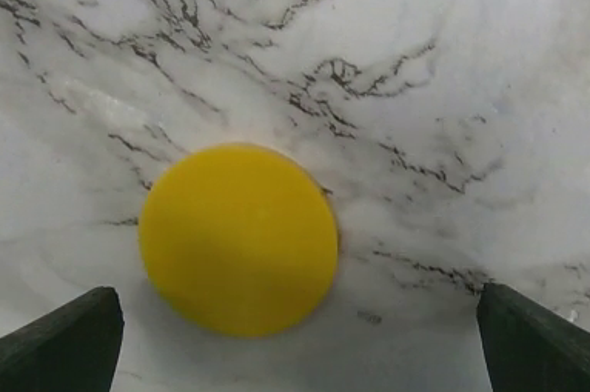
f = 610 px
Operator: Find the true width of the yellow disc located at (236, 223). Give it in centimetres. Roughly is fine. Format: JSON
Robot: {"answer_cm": 5}
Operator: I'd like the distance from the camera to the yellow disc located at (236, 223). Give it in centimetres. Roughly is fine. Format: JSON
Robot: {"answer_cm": 15}
